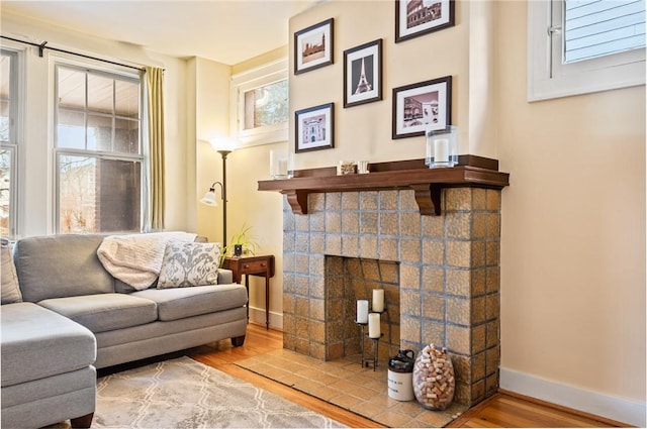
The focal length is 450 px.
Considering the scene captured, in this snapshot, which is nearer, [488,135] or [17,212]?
[488,135]

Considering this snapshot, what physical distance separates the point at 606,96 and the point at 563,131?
0.26 metres

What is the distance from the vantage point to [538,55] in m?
2.56

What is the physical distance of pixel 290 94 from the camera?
358 cm

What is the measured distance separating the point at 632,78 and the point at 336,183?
5.50 ft

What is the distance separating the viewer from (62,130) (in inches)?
152

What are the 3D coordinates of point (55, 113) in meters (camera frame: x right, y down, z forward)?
(-2.23, -0.84, 3.78)

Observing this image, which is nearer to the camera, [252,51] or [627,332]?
[627,332]

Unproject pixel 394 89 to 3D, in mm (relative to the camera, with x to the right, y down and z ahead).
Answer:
(453, -798, 2891)

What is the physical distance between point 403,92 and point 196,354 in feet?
7.86

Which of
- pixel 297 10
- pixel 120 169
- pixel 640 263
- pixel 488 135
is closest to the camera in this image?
pixel 640 263

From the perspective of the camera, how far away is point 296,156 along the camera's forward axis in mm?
3531

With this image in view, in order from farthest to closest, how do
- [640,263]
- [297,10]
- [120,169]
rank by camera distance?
[120,169] → [297,10] → [640,263]

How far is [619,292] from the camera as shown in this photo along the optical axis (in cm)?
231

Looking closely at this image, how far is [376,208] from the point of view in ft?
9.68

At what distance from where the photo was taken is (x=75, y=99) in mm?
3920

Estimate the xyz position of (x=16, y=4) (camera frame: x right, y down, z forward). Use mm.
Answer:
(-2274, -1558, 3367)

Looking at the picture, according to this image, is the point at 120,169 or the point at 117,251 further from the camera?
the point at 120,169

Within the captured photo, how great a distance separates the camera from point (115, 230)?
13.6ft

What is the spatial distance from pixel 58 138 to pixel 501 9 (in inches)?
139

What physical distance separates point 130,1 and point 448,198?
2682mm

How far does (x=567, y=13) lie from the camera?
2506mm

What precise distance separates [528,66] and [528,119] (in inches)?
12.0
